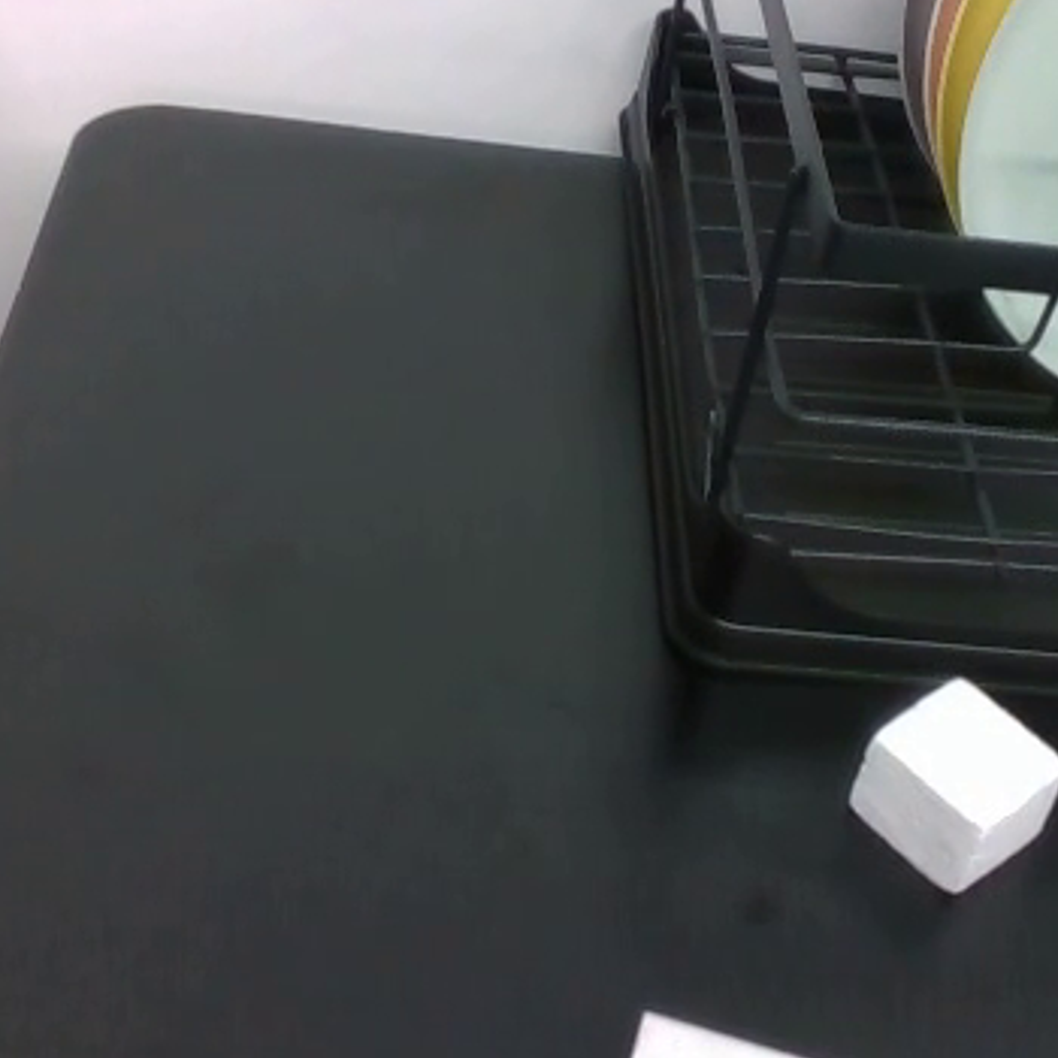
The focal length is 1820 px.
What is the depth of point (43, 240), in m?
0.604
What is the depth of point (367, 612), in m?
0.487
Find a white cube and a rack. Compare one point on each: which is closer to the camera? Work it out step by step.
White cube: pixel (959, 784), depth ≈ 43.6 cm
Rack: pixel (893, 503), depth ≈ 52.9 cm
Comparison: 43.6 < 52.9
Answer: white cube
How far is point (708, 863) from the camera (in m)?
0.438
